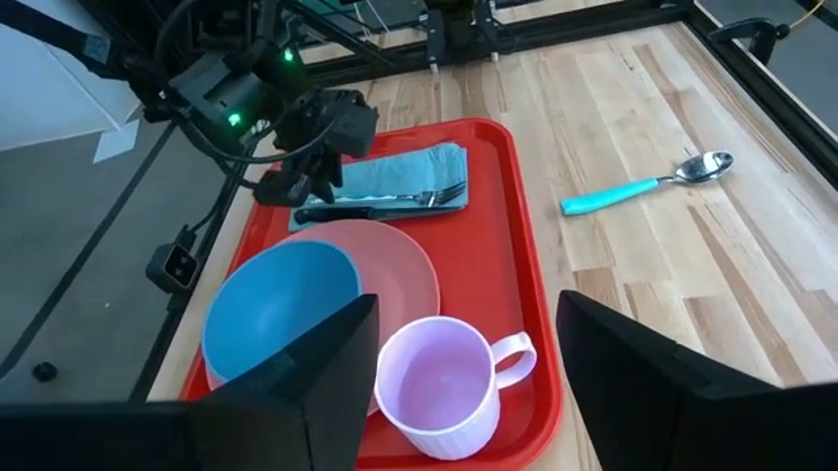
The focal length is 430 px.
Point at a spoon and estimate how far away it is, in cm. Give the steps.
Pixel: (702, 169)
Opposite edges: (565, 214), (732, 158)
Span in pixels = √((732 - 565)² + (214 - 158)²) = 176 px
Physical span ≈ 20.4 cm
Distance = focal length · physical span / span in pixels = 430 · 20.4 / 176 = 49.8 cm
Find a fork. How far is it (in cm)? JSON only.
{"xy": [432, 198], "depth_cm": 51.9}
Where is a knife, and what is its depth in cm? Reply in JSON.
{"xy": [321, 215], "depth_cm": 54.1}
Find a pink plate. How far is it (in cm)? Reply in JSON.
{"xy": [388, 255], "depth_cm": 47.2}
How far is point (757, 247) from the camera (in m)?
0.406
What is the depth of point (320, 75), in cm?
79.0
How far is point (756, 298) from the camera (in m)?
0.374
